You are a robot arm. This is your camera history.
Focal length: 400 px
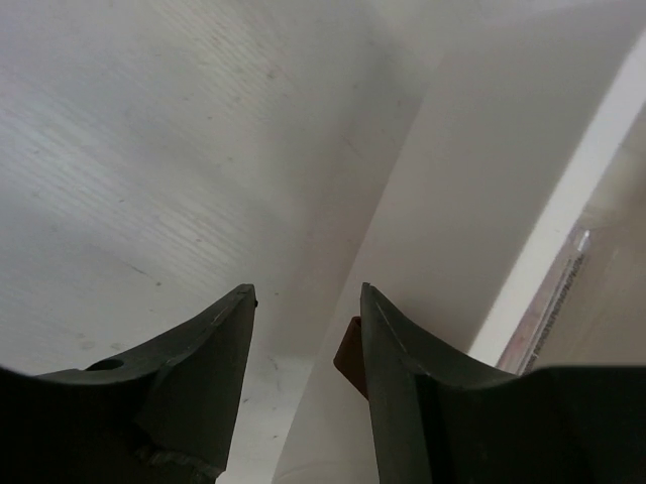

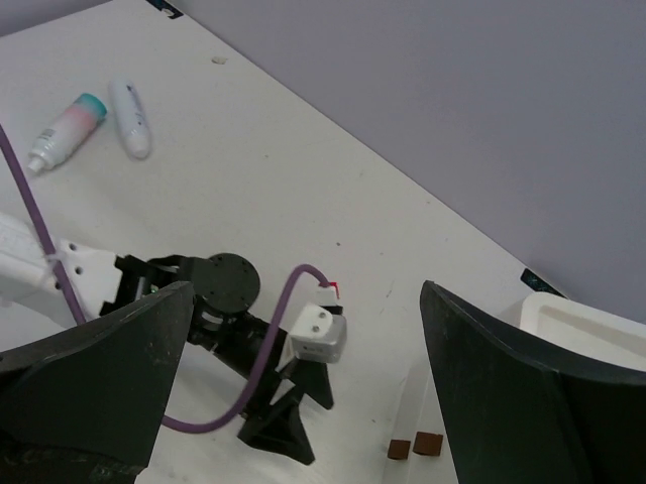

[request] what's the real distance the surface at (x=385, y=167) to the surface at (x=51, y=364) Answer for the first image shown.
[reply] approx. 22.8 cm
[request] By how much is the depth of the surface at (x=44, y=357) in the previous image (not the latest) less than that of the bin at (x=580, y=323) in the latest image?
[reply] 12.9 cm
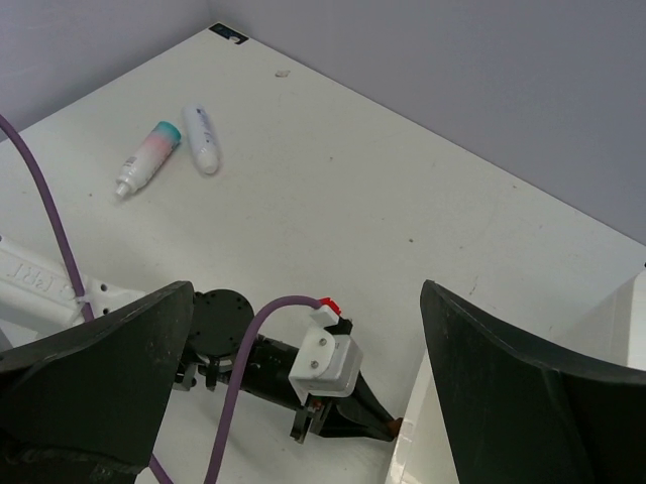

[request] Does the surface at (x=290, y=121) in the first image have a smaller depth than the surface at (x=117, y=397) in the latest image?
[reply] no
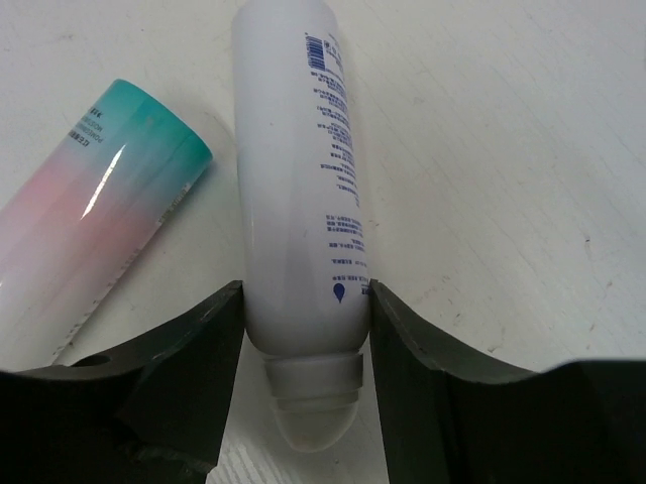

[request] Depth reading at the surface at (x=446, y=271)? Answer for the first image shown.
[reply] approx. 13.9 cm
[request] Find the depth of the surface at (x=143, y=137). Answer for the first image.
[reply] approx. 19.3 cm
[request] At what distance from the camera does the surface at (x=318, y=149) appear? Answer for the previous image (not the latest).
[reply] approx. 69.8 cm
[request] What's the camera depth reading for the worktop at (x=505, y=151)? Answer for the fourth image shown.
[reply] approx. 16.9 cm
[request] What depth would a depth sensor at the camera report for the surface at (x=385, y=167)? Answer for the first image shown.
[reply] approx. 24.9 cm
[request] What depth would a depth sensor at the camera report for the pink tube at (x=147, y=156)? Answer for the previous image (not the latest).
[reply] approx. 64.8 cm
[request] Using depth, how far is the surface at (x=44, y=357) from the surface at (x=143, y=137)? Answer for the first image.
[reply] approx. 13.8 cm
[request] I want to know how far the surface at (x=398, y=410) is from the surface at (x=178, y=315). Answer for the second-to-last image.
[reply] approx. 39.1 cm
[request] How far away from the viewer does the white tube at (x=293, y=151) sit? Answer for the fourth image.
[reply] approx. 13.1 cm
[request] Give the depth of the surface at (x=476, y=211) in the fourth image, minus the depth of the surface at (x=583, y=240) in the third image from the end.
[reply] -45.3 cm
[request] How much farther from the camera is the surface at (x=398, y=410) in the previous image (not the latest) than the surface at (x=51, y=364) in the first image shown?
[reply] 23.8 cm
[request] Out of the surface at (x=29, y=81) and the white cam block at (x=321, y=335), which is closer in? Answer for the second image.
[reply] the white cam block at (x=321, y=335)
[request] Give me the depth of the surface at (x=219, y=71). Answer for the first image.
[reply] approx. 19.3 cm
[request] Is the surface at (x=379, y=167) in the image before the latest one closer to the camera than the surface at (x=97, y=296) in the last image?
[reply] no
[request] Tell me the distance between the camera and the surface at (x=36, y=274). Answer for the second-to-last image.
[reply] approx. 31.0 cm
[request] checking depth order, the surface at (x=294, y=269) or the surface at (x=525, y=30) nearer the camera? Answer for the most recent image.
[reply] the surface at (x=294, y=269)
